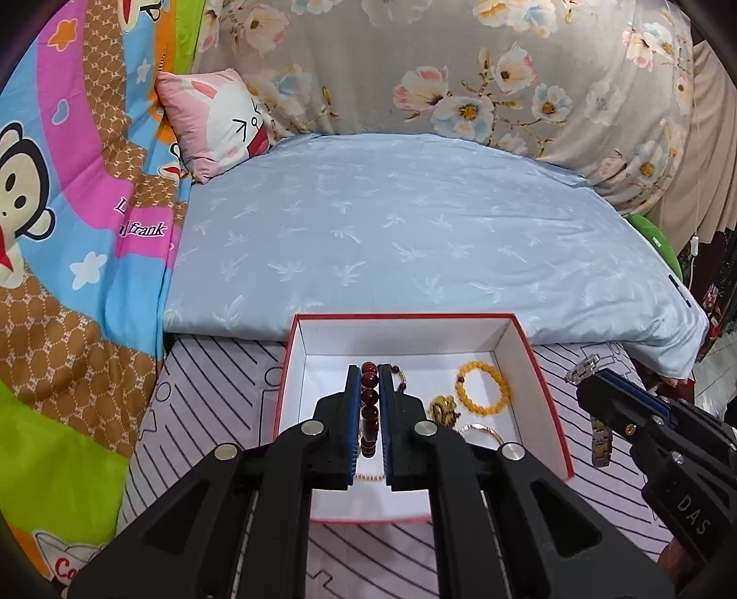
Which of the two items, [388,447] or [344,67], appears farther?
[344,67]

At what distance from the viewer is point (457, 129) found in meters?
0.845

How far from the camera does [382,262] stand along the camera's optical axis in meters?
0.379

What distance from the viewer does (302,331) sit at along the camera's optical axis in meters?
0.282

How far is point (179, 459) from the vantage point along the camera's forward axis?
0.200m

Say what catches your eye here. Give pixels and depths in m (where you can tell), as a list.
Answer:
- monkey blanket (69, 184)
- open box (548, 406): 0.202 m
- dark red bead bracelet (370, 406)
- pale blue quilt (415, 221): 0.472 m
- fine pale bead chain (369, 477)

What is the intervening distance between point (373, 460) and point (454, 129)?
1.019 meters

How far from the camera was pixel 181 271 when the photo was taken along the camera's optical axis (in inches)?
13.68

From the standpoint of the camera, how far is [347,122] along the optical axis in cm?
84.0

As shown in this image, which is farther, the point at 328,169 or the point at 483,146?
the point at 483,146

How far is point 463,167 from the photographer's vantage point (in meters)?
0.737

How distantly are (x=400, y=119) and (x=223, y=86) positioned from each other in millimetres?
591

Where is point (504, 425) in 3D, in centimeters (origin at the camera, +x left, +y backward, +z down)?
(-14.1, -24.9, 13.1)

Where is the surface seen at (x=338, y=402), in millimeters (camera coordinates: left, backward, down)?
(11, -96, 37)

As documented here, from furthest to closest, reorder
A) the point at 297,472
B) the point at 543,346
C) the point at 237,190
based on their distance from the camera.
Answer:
the point at 237,190
the point at 543,346
the point at 297,472

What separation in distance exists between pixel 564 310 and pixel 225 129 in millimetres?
850

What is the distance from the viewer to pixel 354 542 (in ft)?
0.555

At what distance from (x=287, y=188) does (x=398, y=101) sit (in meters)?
0.550
